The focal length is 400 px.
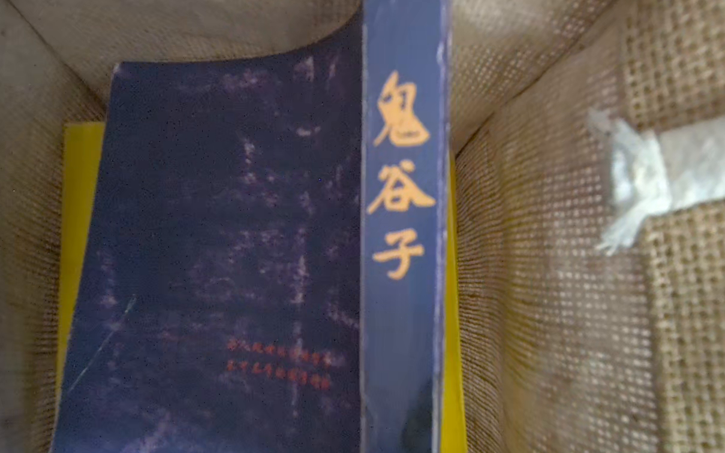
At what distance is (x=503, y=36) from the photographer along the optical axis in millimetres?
100

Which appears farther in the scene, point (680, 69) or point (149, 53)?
point (149, 53)

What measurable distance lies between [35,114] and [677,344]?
187mm

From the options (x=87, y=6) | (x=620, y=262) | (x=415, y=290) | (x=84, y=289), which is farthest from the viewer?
(x=84, y=289)

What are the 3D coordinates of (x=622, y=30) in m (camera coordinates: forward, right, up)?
(0.081, 0.053, 0.037)

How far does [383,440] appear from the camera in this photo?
0.200 feet

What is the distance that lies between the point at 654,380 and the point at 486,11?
8.3 centimetres

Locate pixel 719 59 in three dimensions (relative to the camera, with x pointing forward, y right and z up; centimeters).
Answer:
(6.6, 6.1, 2.7)

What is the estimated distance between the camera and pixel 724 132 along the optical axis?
0.206 ft

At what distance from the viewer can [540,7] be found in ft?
0.294

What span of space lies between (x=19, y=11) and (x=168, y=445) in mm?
133

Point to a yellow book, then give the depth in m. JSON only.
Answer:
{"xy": [81, 202], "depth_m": 0.156}

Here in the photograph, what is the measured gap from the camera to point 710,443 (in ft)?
0.217

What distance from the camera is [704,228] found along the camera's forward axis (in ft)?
0.224

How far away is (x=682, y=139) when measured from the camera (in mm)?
67

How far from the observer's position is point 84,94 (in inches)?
6.44

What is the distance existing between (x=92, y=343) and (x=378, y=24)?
0.147 meters

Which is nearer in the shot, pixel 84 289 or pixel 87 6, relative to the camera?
pixel 87 6
